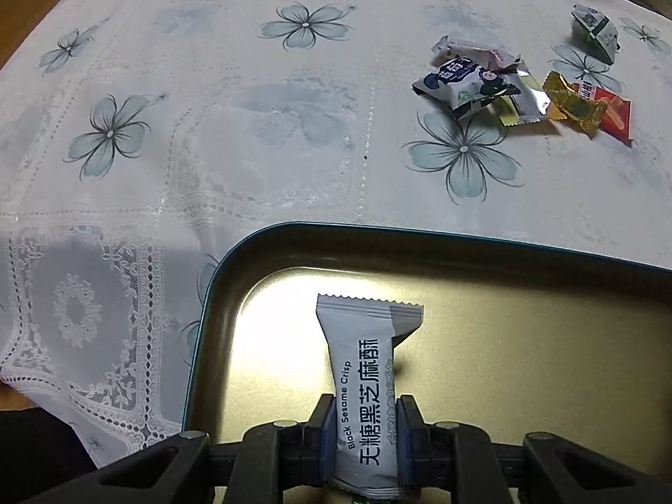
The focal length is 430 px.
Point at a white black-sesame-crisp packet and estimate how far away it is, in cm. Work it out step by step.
Position in the image: (366, 384)
Edge pixels: (352, 491), (370, 299)
Size in pixels = √((370 − 352)² + (491 − 299)²) = 193 px
Physical size ≈ 6.9 cm
Distance from the camera = focal length × physical size / size in pixels = 430 × 6.9 / 193 = 15.4 cm
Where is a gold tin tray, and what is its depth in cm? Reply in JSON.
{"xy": [567, 344], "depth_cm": 21.4}
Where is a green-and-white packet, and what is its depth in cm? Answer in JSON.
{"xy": [596, 30], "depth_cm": 30.2}
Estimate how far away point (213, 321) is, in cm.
18.4
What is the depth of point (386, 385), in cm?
14.7
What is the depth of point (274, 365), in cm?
19.9
